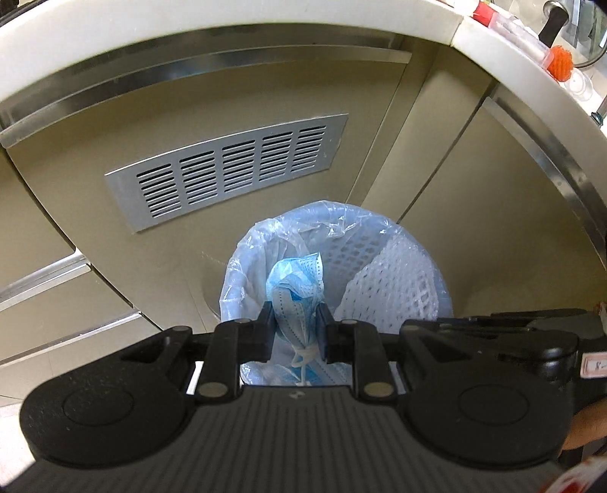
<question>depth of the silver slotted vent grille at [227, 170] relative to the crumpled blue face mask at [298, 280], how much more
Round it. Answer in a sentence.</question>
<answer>Relative to the camera, the silver slotted vent grille at [227, 170] is deeper than the crumpled blue face mask at [298, 280] by 3 inches.</answer>
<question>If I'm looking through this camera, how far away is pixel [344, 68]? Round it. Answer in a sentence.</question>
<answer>Measured from the camera, pixel [344, 68] is 8 inches away.</answer>
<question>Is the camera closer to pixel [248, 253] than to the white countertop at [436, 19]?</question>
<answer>nope</answer>
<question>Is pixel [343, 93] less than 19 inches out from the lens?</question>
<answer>yep</answer>
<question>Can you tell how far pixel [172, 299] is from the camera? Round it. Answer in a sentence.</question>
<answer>Pixel [172, 299] appears at a camera distance of 16 inches.</answer>
